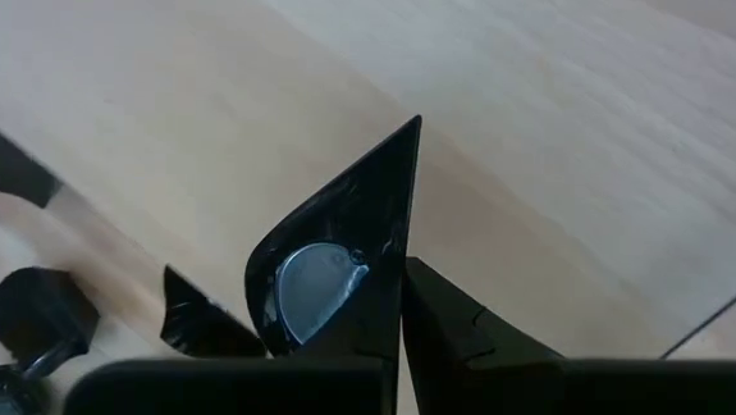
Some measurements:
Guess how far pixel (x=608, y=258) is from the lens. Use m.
Somewhere near 0.139 m.

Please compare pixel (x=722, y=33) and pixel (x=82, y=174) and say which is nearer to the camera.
Pixel (x=722, y=33) is nearer the lens.

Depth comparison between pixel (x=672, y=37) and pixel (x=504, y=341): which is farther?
The more distant is pixel (x=672, y=37).

